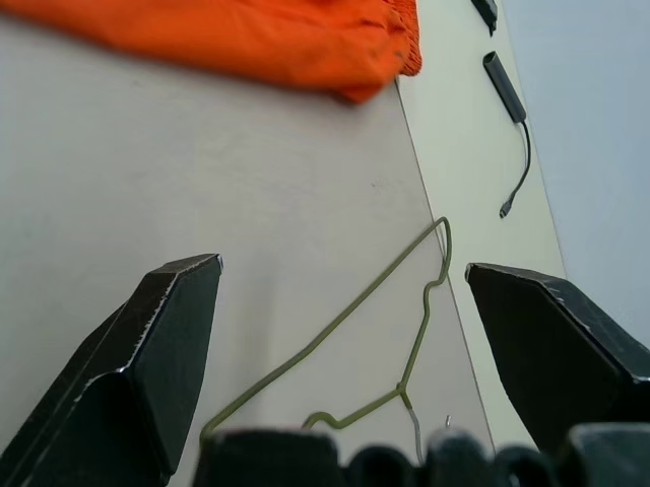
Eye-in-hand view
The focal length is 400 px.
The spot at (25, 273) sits 133 millimetres from the camera.
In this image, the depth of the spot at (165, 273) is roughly 78 millimetres.
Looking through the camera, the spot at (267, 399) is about 192 millimetres away.
